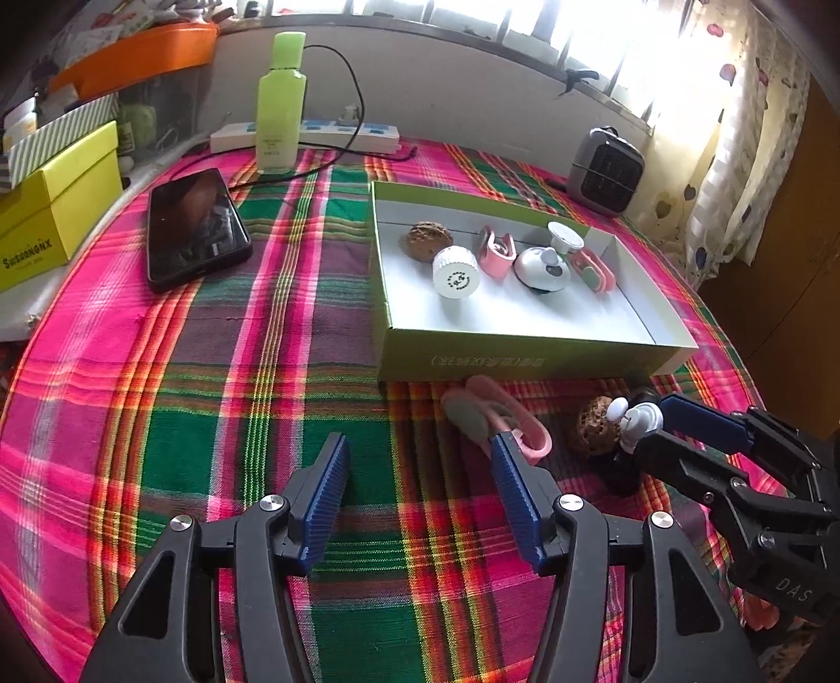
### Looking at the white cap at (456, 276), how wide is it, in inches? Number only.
1.1

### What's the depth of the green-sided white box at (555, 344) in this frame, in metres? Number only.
0.142

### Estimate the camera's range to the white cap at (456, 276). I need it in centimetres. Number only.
17.9

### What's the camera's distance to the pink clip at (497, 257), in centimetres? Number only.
20.7

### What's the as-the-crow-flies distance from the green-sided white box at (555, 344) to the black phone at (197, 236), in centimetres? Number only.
23.1

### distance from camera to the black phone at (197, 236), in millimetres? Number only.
171

